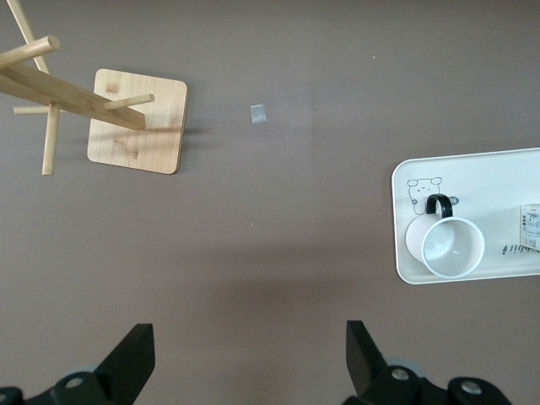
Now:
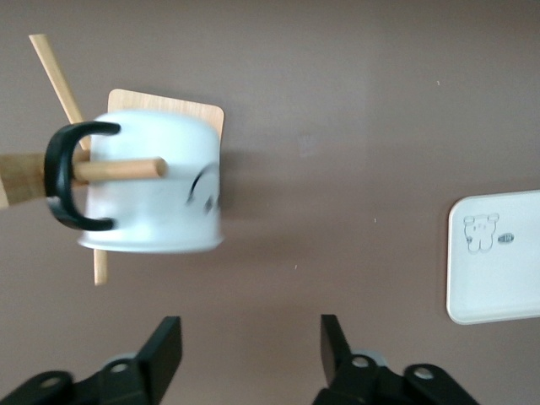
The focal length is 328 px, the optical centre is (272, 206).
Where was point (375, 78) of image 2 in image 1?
[316, 56]
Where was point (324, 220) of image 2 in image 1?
[275, 181]
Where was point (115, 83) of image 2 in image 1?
[102, 65]
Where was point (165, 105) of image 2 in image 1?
[140, 81]
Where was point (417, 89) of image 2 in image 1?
[354, 64]
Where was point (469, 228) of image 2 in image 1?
[413, 191]
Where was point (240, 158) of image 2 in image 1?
[201, 125]
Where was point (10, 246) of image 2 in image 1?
[14, 200]
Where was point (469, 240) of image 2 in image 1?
[414, 202]
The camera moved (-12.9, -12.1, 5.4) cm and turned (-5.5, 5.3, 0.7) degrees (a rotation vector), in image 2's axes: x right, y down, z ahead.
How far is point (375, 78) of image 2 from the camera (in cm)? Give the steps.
In image 1: (316, 56)
Lens distortion: small
Without the rotation = (316, 56) rotated by (5.5, -5.3, -0.7) degrees = (285, 17)
Parallax in x = 285 − 375 = -90 px
Pixels from centre = 285 − 272 = 13 px
Depth = (focal length × move right − pixels from centre × move ahead) / parallax = (328 × (-12.9) − 13 × 5.4) / (-90) = (-4231.2 − 70.2) / (-90) = -4301.4 / (-90) = 47.8 cm
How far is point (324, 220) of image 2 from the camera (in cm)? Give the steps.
In image 1: (275, 181)
Lens distortion: small
Without the rotation = (275, 181) rotated by (5.5, -5.3, -0.7) degrees = (244, 149)
Parallax in x = 244 − 324 = -80 px
Pixels from centre = 244 − 272 = -28 px
Depth = (focal length × move right − pixels from centre × move ahead) / parallax = (328 × (-12.9) − (-28) × 5.4) / (-80) = (-4231.2 − (-151.2)) / (-80) = -4080 / (-80) = 51.0 cm
